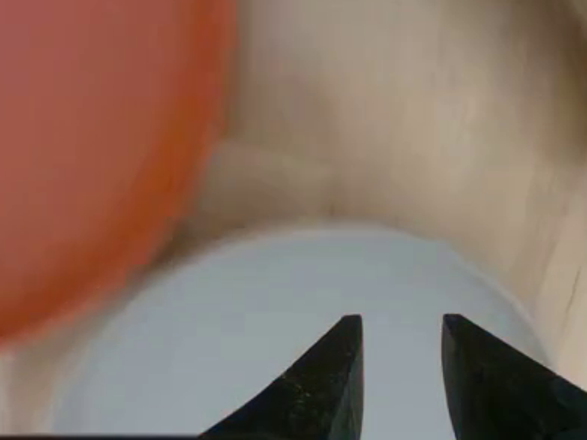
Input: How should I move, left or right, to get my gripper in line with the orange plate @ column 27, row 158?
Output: Left
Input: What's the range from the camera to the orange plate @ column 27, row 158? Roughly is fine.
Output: 14 cm
